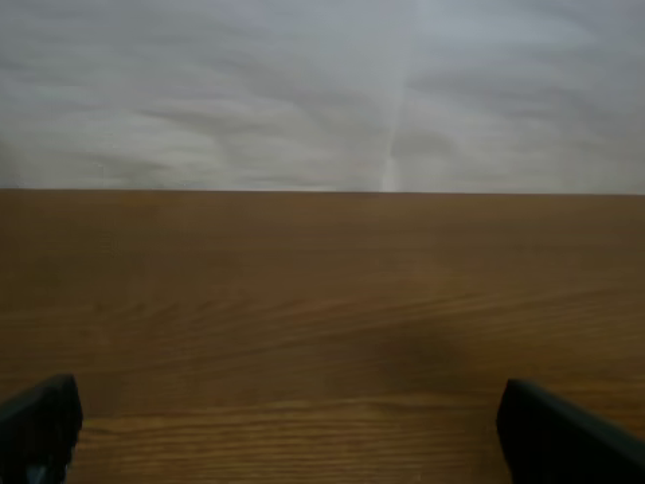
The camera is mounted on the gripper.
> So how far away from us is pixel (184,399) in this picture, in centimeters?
Approximately 30.2 cm.
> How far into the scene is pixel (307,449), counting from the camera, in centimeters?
Approximately 28.1 cm.
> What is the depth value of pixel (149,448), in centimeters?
Approximately 26.6 cm.
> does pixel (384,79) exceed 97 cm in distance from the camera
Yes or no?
No.
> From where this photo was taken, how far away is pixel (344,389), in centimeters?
Approximately 33.1 cm.
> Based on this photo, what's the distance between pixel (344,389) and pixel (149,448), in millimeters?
Approximately 143 mm.
